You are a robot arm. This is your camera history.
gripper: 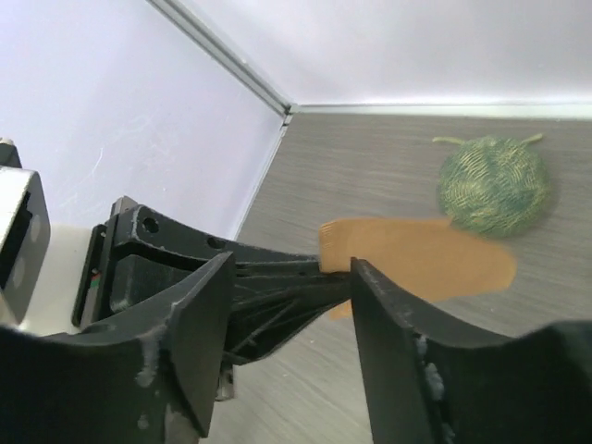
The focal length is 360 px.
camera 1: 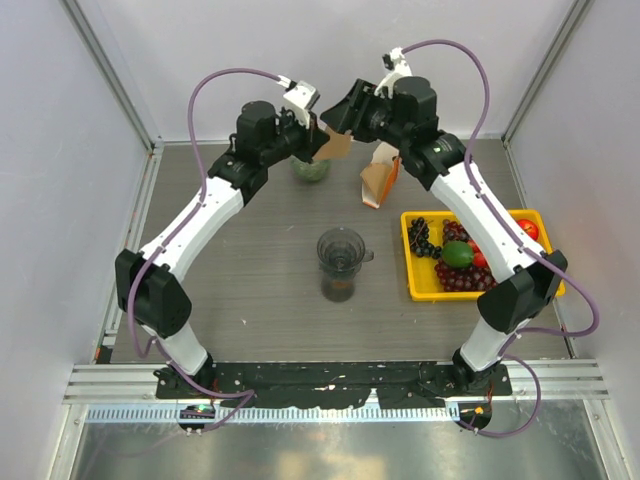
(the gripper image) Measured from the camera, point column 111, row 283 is 6 in away.
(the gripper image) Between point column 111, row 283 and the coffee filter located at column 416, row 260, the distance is 6 in.
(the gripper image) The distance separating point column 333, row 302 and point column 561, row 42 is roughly 17 in.
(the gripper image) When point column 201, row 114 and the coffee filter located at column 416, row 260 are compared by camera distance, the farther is point column 201, row 114.
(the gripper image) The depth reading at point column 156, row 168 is 28 in.
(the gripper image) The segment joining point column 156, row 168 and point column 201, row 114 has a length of 6 in.
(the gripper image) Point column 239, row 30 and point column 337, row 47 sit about 8 in from each other.
